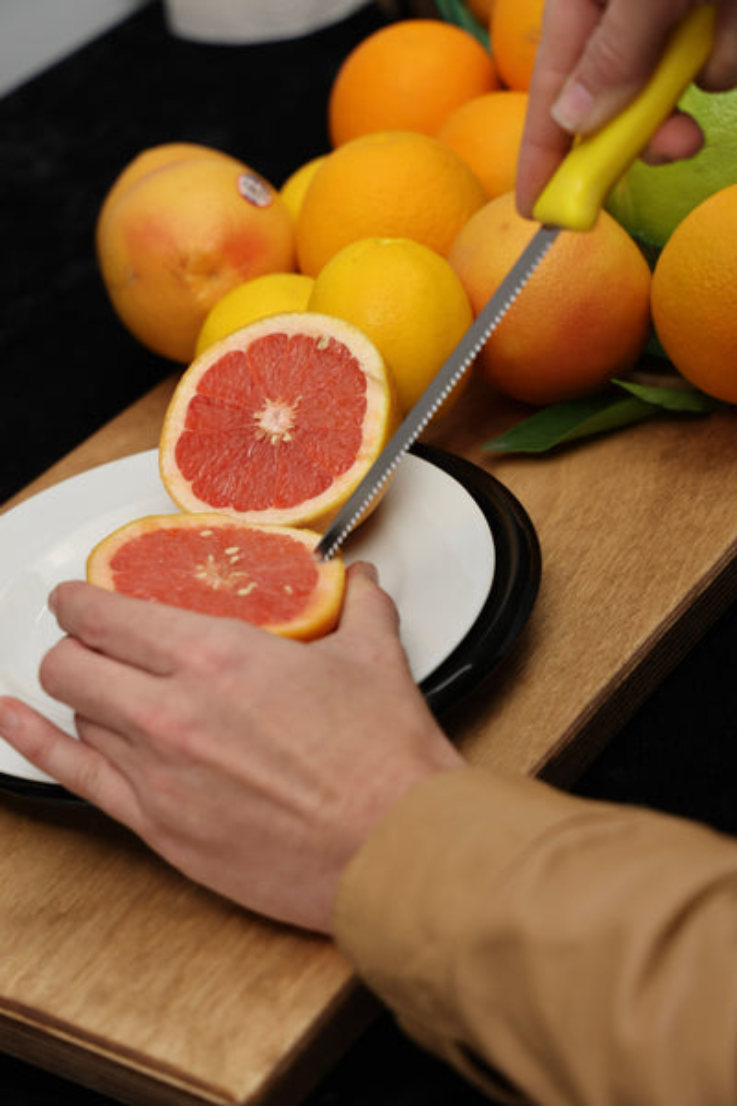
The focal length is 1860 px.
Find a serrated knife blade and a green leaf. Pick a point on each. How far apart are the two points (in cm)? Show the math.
Serrated knife blade: pixel (437, 393), depth ≈ 69.8 cm
Green leaf: pixel (599, 415), depth ≈ 82.1 cm
Offset in the image plane ≈ 7.6 cm
Depth offset = 82.1 - 69.8 = 12.3 cm
Total distance = sqrt(offset in the image plane^2 + depth offset^2) = sqrt(7.6^2 + 12.3^2) = 14.5 cm
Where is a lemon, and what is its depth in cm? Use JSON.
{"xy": [397, 305], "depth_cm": 79.4}
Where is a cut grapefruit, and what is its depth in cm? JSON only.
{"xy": [223, 570], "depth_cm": 70.7}
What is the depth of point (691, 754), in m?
0.711
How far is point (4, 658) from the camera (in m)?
0.722
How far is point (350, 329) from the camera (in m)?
0.781
